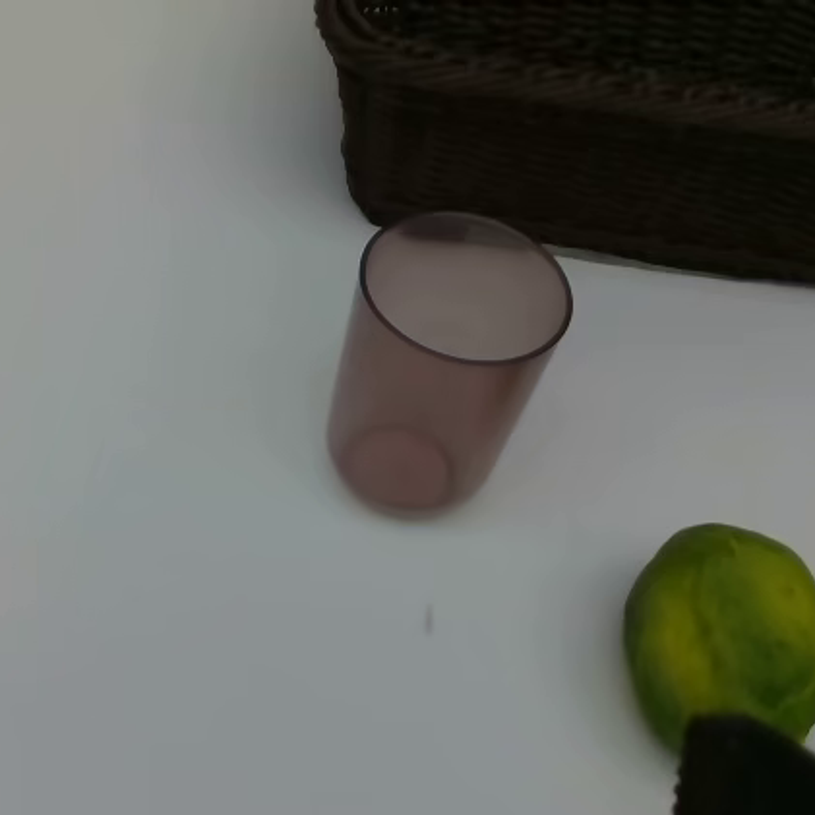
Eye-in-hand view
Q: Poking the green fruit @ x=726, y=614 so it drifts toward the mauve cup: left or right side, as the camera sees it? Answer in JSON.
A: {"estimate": "right"}
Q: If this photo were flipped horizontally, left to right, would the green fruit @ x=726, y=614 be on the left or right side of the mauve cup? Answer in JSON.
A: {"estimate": "left"}
